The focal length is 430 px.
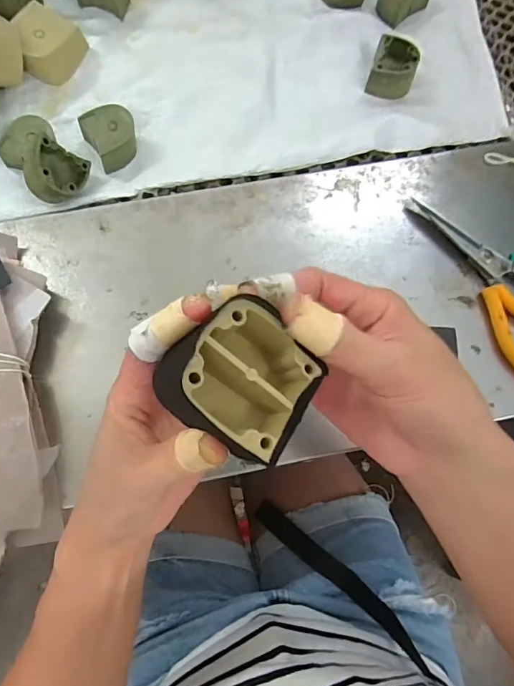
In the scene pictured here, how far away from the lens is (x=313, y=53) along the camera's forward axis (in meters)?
0.451

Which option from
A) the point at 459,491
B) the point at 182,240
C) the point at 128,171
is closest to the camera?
the point at 459,491

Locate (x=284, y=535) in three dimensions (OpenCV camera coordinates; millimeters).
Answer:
(29, 207, 454)

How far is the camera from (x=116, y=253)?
350mm

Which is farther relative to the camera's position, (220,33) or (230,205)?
(220,33)

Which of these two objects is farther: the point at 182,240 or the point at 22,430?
the point at 182,240

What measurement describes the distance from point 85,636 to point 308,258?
0.307m

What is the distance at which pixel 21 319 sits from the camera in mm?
297

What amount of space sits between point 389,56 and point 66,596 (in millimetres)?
510

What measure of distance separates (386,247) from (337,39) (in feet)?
0.757

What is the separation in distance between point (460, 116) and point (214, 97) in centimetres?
23.0

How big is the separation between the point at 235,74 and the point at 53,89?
6.75 inches

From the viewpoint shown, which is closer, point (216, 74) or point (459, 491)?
point (459, 491)

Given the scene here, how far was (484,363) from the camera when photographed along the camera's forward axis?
35.9 centimetres

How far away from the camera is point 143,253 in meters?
0.352

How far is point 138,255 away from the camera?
0.351 metres

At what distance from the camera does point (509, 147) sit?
1.406 ft

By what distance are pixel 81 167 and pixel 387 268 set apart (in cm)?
27.0

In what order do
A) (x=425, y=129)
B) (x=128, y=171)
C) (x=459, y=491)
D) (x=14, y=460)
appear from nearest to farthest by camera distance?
(x=459, y=491)
(x=14, y=460)
(x=128, y=171)
(x=425, y=129)

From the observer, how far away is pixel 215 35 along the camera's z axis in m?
0.437

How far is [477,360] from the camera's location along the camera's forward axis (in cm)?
36.0

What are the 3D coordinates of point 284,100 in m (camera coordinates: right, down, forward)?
(0.024, -0.224, 0.431)

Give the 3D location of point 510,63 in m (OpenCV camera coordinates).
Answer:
(0.242, -0.267, 0.466)
